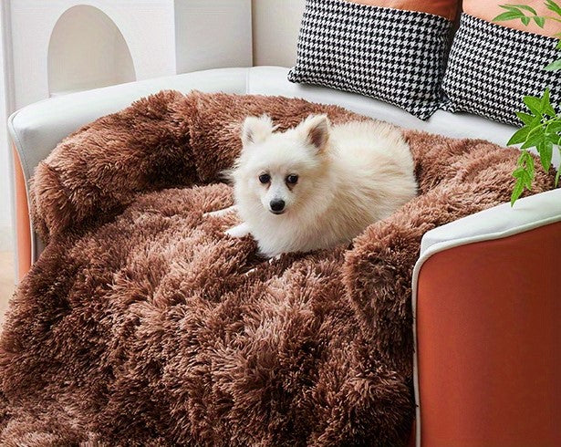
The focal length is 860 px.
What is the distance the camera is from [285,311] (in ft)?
4.92

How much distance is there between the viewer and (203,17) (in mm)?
2730

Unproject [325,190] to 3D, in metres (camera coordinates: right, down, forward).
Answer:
(0.09, -0.07, 1.75)

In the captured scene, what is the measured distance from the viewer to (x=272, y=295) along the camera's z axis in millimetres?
1566

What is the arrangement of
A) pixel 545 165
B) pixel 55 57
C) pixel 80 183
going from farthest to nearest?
pixel 55 57 → pixel 80 183 → pixel 545 165

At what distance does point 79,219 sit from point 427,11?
101 cm

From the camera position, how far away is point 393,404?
4.48 feet

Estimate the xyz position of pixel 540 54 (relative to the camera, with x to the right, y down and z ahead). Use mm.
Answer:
(568, -370, 1877)

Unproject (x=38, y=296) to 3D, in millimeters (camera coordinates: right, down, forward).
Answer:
(-522, 157, 1855)

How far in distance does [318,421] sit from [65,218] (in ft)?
2.94

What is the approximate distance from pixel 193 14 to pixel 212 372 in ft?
5.03

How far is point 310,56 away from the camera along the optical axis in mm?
2402

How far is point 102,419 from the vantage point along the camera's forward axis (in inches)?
65.0

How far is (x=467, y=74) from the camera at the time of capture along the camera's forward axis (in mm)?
2037

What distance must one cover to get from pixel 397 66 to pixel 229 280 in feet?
2.81

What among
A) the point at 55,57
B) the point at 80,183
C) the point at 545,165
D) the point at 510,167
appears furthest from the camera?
the point at 55,57

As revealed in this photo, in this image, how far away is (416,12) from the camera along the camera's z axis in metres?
2.18

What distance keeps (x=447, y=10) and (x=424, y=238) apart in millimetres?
1046

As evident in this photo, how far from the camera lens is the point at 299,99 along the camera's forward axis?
2.28 metres

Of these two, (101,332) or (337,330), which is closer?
(337,330)

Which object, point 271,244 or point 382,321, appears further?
point 271,244

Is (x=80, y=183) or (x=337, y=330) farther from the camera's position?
(x=80, y=183)

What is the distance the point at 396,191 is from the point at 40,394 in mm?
861
